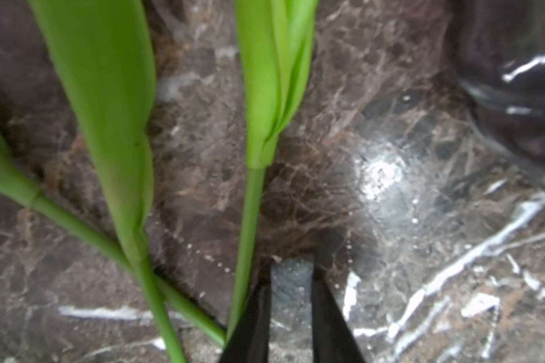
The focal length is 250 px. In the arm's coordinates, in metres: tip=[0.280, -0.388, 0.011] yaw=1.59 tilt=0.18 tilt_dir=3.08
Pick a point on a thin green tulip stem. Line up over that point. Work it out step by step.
Thin green tulip stem: at (256, 173)
Where the gripper would land: (291, 294)
Offset right in the picture ≈ -0.011 m
Offset up in the picture ≈ 0.048 m
Picture right, in the arm's axes = (cos(yaw), sin(yaw)) = (cos(1.59), sin(1.59)) = (-0.019, 1.000)
Picture up, in the arm's axes = (-sin(yaw), cos(yaw)) = (-1.000, -0.019)
Move = offset right * picture right + offset up * picture up = -0.011 * (-0.019, 1.000) + 0.048 * (-1.000, -0.019) = (-0.048, -0.012) m
New position = tip + move = (0.280, -0.388) + (-0.048, -0.012) = (0.232, -0.400) m
Length of the move = sqrt((-0.048)^2 + (-0.012)^2) = 0.049 m
Already lined up (within 0.02 m)? 0.049 >= 0.02, so no
